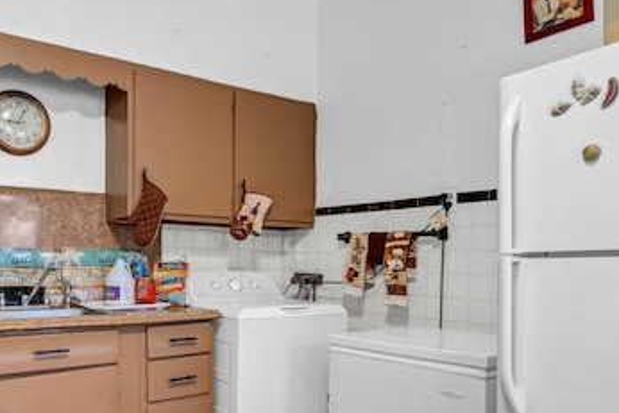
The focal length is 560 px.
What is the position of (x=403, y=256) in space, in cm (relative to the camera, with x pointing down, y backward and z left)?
(27, -295, -46)

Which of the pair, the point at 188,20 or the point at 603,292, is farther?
the point at 188,20

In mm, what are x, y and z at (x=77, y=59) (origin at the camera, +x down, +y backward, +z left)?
(-697, -2632, 1110)

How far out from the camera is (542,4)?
8.50 feet

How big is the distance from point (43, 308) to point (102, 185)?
753 mm

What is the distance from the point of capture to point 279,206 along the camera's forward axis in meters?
3.36

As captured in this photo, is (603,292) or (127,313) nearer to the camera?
(603,292)

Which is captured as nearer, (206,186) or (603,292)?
(603,292)

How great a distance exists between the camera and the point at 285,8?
364 cm

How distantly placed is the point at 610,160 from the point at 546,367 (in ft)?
1.77

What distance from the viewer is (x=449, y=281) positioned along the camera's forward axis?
2762mm

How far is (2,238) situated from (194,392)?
119cm

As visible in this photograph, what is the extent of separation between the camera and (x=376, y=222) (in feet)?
10.4

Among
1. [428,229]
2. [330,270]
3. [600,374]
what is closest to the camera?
[600,374]

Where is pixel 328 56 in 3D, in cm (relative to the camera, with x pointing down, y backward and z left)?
(-91, -365, -9)

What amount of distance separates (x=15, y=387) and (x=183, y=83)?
1747mm

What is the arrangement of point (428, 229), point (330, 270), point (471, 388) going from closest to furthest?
point (471, 388) → point (428, 229) → point (330, 270)

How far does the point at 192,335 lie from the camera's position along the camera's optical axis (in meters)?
2.58

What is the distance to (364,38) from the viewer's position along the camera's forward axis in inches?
135

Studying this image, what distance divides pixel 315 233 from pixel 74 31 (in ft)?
5.81

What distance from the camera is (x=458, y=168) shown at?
9.26 feet

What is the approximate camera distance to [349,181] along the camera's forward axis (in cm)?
337

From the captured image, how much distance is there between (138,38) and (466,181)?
1.80m
